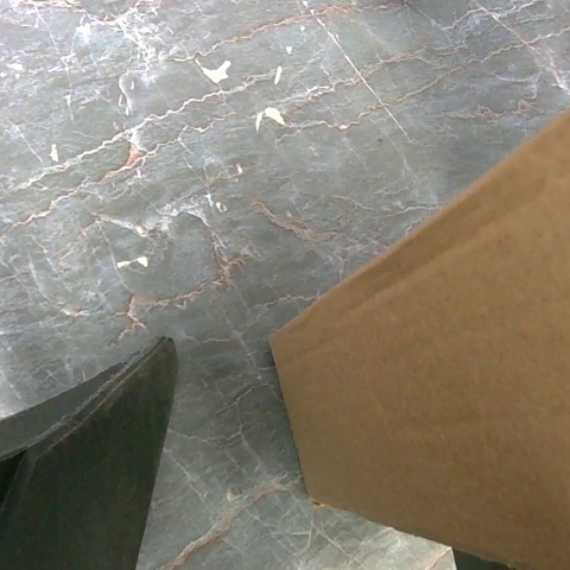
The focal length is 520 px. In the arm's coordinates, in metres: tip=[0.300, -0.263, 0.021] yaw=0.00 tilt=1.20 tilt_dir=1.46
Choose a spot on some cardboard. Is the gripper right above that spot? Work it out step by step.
Cardboard: pixel (539, 373)
Spot straight below the gripper: (294, 350)
Offset right in the image ≈ 0.005 m
Offset up in the image ≈ -0.019 m
Image right, in the arm's axes = (cos(yaw), sin(yaw)) = (cos(0.00), sin(0.00)) = (1.000, 0.000)
Image up, in the arm's axes = (-sin(yaw), cos(yaw)) = (0.000, 1.000)
Move = offset right · image right + offset up · image up = 0.005 · (1.000, 0.000) + (-0.019) · (0.000, 1.000) = (0.005, -0.019) m
Target = tip + move = (0.300, -0.263) + (0.005, -0.019) = (0.305, -0.282) m
Length of the move = √(0.005² + (-0.019)²) = 0.01965 m
Lined up (within 0.02 m)? 0.01965 < 0.02, so yes
